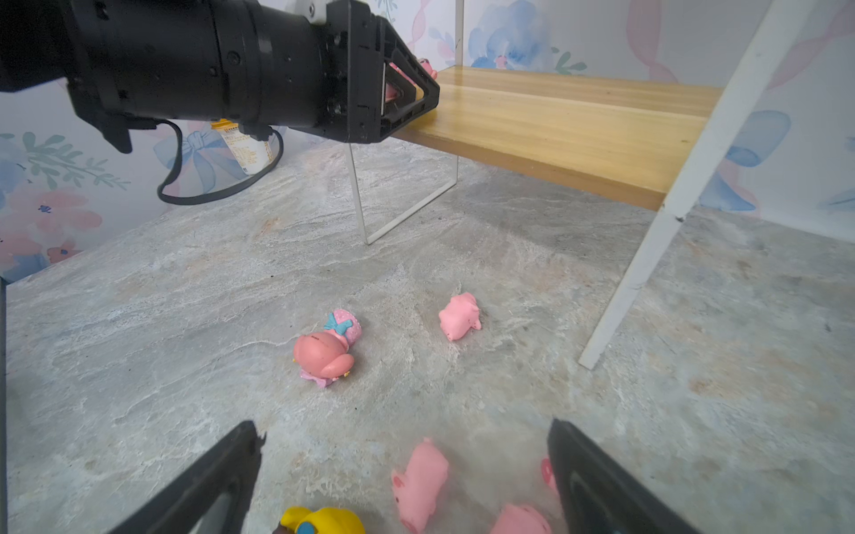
to bring the small pink pig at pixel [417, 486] to the toy, closer to camera or farther from camera?
Answer: Farther
Is the small pink pig located up or down from the toy, as seen in the picture?
Answer: Down
Would you say the toy sits to the left of the claw? (Y/N)
Answer: N
